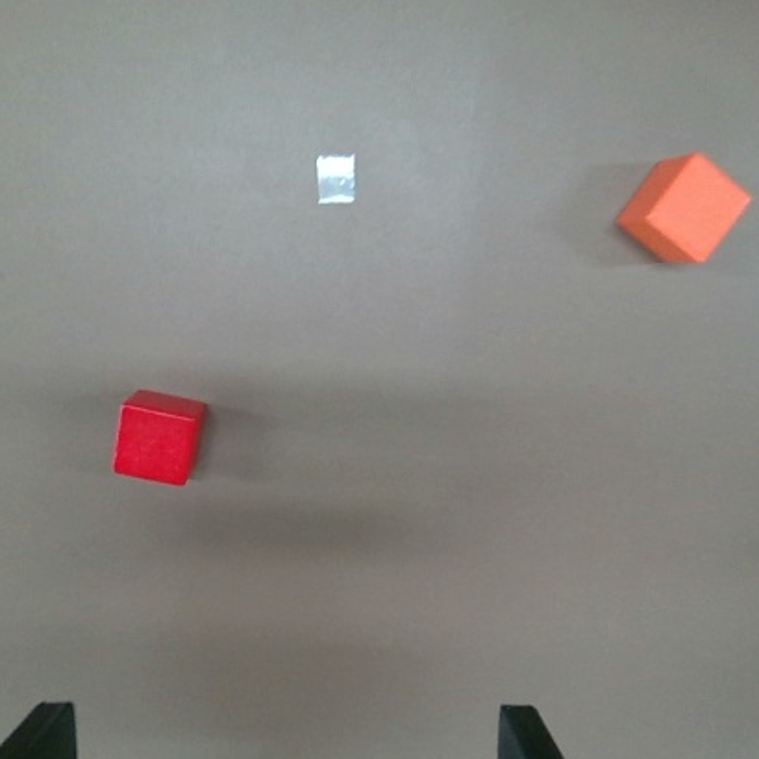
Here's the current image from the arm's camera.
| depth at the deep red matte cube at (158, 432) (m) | 0.470 |
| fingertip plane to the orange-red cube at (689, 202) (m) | 0.302 |
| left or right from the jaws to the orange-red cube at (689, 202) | right |
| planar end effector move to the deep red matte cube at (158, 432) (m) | 0.106 to the left, 0.047 up |
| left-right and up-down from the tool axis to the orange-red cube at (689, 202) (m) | 0.233 to the right, 0.192 up |
